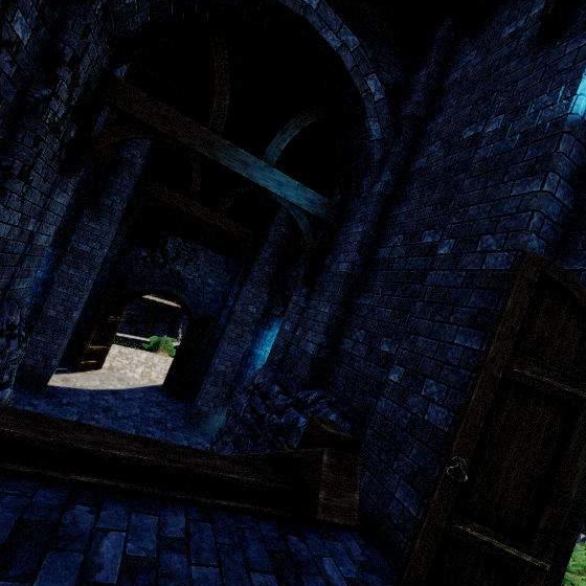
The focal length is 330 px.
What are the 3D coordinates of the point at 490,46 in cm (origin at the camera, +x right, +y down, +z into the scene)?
(286, -355, 500)

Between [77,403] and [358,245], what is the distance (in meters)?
9.23

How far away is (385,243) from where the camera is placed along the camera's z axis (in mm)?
5373

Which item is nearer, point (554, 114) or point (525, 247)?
point (525, 247)

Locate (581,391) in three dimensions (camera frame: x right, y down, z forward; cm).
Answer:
(197, 68, 226)

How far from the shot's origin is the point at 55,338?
9.63 m

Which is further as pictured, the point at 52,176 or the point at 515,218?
the point at 52,176

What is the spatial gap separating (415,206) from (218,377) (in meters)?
8.70

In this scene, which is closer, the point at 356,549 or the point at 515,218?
the point at 356,549

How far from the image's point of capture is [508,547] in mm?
2182

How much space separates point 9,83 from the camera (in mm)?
3693

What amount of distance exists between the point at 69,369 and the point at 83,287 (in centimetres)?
385

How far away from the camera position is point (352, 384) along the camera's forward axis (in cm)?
466

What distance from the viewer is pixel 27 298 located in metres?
9.60

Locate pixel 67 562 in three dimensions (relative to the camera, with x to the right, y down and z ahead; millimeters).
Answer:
(-1128, 1352, 1621)

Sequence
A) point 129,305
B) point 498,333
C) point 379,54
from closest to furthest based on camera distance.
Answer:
point 498,333, point 379,54, point 129,305

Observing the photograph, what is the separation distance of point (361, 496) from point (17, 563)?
9.13 feet

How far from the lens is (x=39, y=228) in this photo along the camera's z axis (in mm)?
5085

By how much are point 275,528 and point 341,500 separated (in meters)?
0.56

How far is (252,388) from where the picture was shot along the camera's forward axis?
6379 millimetres

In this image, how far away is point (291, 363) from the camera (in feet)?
19.7

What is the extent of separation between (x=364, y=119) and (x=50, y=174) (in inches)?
192

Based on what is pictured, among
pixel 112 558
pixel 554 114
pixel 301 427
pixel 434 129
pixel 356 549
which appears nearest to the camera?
pixel 112 558
